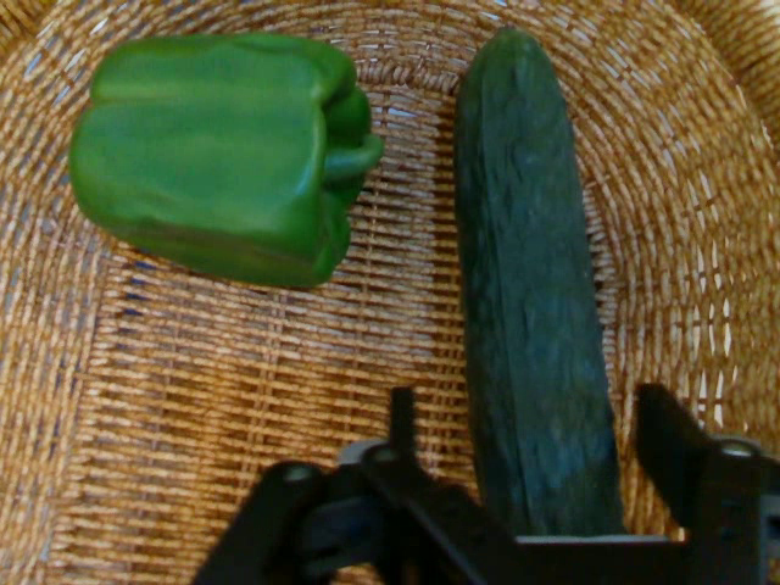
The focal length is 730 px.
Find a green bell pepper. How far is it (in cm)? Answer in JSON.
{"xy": [219, 151], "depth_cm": 19.9}
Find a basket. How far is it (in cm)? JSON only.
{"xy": [243, 404], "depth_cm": 24.9}
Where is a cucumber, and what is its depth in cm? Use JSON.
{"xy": [531, 317], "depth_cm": 19.9}
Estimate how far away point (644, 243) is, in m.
0.239
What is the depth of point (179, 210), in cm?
19.9
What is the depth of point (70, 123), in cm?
24.7
